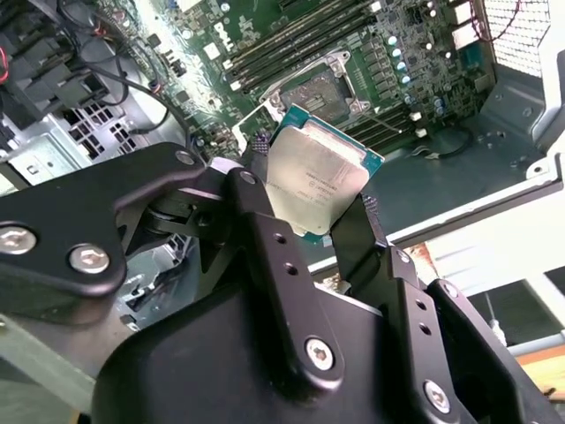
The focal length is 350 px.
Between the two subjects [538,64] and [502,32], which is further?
[502,32]

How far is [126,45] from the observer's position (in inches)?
13.67

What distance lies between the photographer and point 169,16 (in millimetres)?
333

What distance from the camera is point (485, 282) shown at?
530 millimetres

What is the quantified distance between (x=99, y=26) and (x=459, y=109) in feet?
1.23

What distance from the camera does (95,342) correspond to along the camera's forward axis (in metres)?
0.06

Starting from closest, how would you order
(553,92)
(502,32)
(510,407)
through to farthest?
(510,407), (553,92), (502,32)

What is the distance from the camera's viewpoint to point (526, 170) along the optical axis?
251 millimetres

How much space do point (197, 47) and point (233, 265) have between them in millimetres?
318

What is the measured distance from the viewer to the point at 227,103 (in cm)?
37.6

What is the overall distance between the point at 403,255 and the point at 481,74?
12.11 inches

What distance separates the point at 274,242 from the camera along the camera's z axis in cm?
8.5

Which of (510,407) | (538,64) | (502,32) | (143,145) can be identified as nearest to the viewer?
(510,407)

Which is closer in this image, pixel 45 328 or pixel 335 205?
pixel 45 328

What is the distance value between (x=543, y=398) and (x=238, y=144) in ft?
1.17

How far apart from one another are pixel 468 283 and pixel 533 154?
335mm

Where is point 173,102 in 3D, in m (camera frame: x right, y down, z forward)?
(-0.116, -0.116, 0.377)

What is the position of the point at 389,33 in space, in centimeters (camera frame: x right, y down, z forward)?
(10.5, -17.0, 33.4)

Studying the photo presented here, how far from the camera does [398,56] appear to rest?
344 millimetres

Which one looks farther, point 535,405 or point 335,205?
point 335,205

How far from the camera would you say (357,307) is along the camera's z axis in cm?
9.1

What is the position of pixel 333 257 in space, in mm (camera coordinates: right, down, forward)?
(44, 39, 294)

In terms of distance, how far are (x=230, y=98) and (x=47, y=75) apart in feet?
0.54
